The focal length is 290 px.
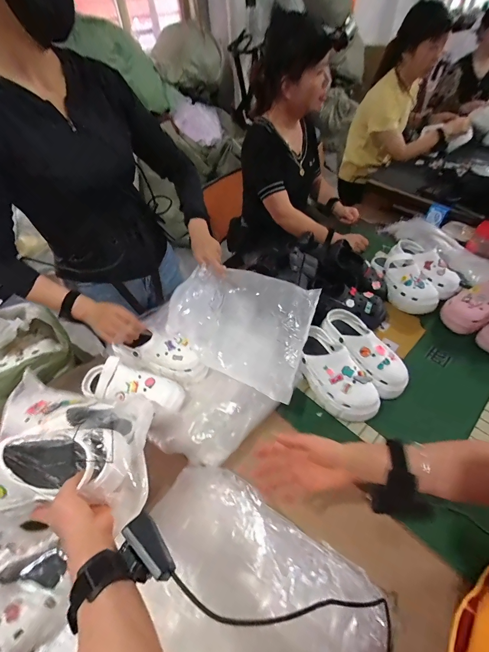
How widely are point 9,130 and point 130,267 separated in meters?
0.349

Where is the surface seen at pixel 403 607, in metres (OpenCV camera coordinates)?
(0.269, 0.475, 0.496)

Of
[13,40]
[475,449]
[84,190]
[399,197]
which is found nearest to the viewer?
[475,449]

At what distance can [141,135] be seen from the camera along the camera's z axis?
2.470ft

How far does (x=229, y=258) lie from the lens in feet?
5.167

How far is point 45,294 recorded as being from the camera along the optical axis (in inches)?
26.65

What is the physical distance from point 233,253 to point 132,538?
54.42 inches

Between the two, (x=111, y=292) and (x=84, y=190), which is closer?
(x=84, y=190)

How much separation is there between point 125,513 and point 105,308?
43.7cm

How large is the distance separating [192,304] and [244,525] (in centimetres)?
44.0

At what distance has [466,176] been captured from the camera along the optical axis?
139.8 cm

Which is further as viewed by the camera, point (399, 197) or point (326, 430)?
point (399, 197)

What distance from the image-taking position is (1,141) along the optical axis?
55.8cm

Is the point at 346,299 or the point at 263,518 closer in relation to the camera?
the point at 263,518

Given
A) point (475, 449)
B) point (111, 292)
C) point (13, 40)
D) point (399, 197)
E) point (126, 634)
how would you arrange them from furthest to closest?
point (399, 197), point (111, 292), point (13, 40), point (475, 449), point (126, 634)

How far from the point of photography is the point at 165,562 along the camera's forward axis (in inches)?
12.79

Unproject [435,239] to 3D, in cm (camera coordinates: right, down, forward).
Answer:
(76.7, -34.8, 117.8)

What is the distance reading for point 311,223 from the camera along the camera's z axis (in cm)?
119.6

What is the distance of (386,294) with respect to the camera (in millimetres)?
960

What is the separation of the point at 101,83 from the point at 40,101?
0.145 metres

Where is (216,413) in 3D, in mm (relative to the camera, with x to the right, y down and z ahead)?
(-60, 190, 636)

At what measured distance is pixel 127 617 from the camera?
266 mm

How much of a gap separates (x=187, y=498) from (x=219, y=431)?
137 millimetres
